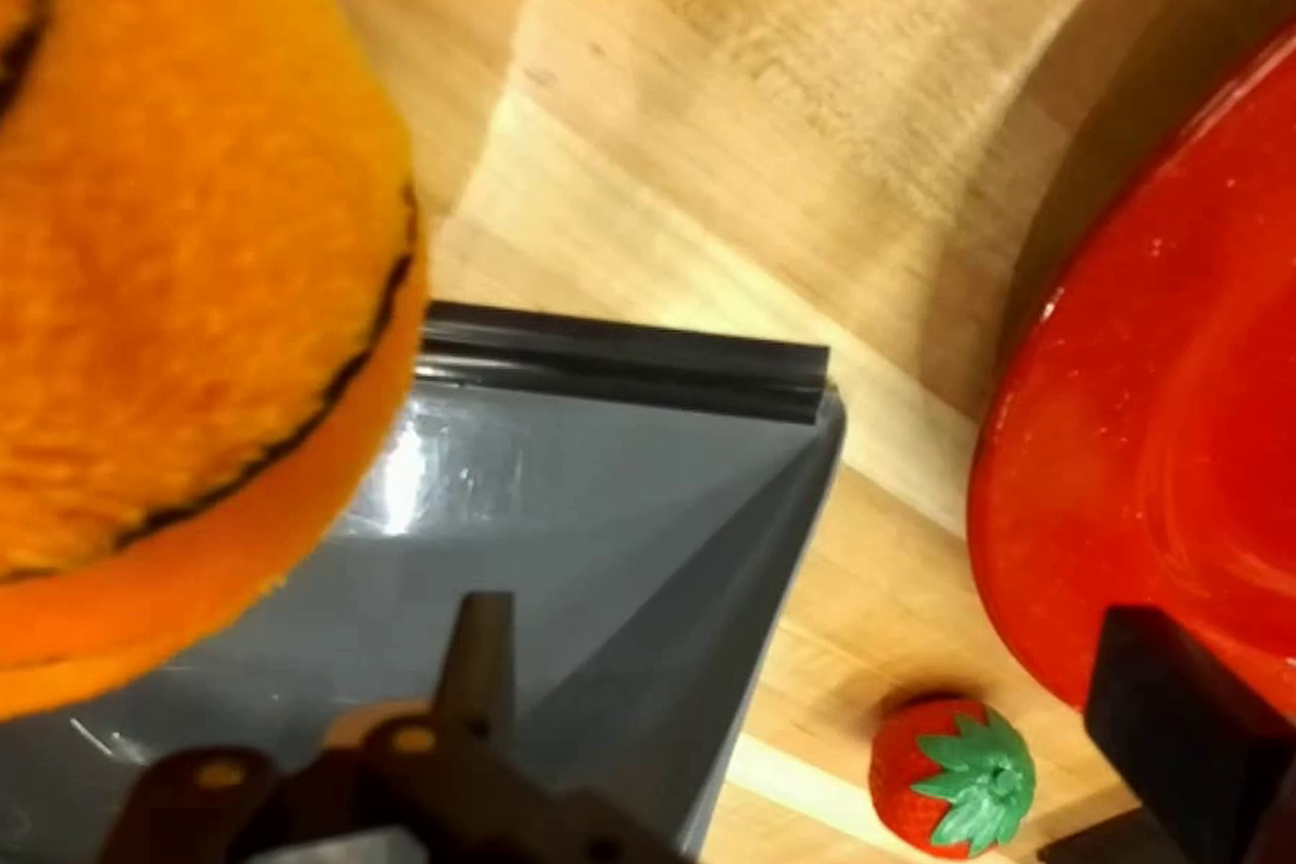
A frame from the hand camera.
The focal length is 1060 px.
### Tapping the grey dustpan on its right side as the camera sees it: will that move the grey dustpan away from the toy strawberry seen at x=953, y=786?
yes

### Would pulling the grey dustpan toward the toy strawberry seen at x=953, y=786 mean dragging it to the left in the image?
no

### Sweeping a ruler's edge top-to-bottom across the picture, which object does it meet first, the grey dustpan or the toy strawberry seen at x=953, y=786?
the grey dustpan

